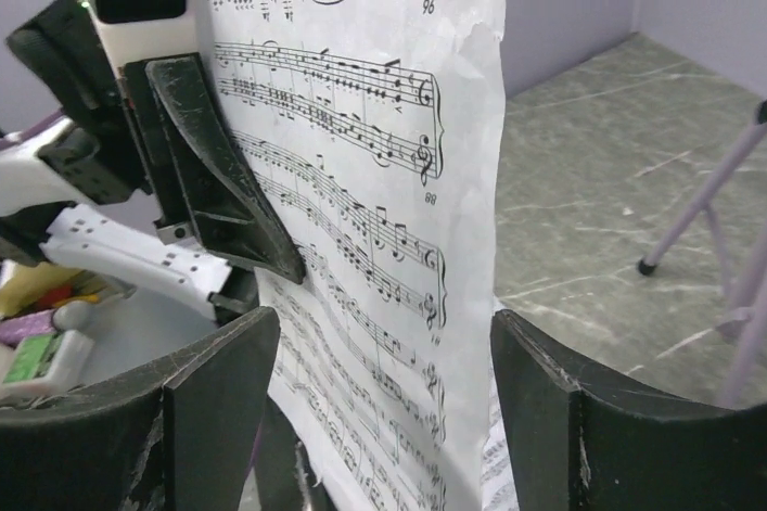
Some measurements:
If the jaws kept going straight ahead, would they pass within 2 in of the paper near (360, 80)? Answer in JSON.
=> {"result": false}
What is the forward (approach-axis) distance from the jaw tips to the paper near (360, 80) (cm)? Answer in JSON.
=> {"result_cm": 3.0}
